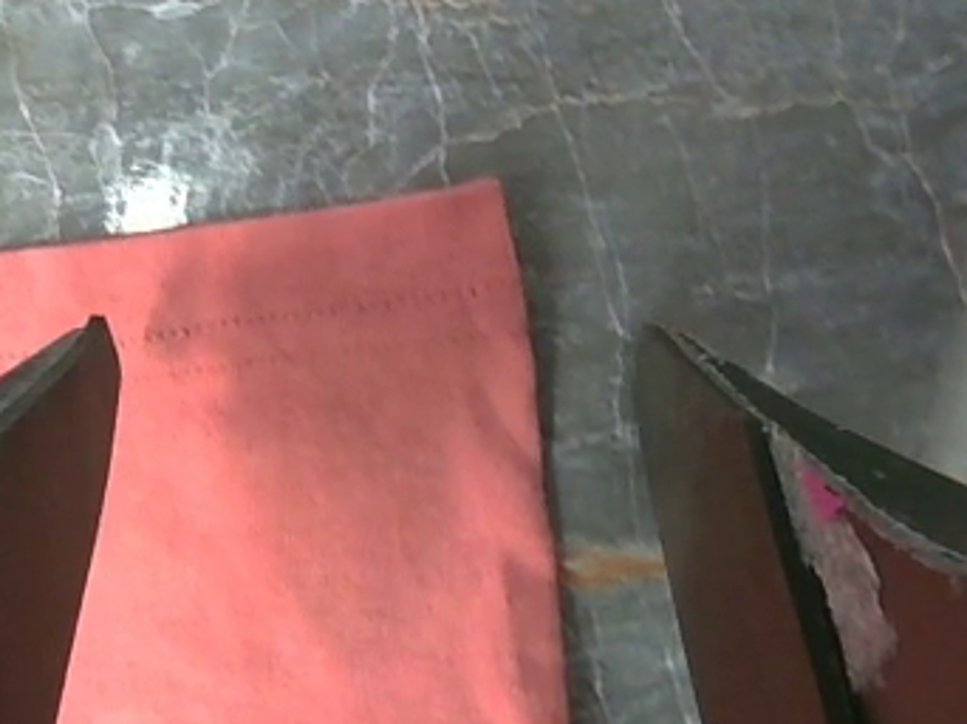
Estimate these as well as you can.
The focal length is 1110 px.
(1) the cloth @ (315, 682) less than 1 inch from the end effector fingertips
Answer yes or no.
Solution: No.
